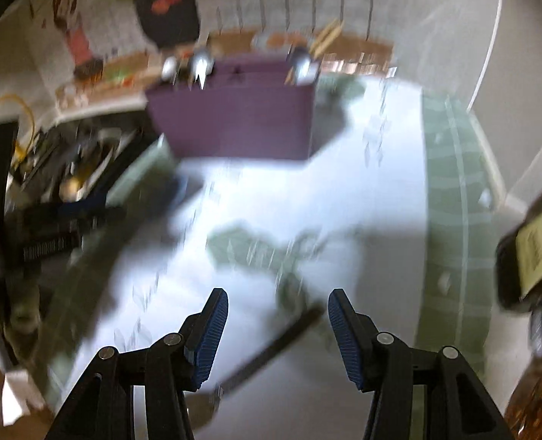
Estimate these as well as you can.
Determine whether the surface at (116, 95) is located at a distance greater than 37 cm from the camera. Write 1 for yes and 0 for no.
1
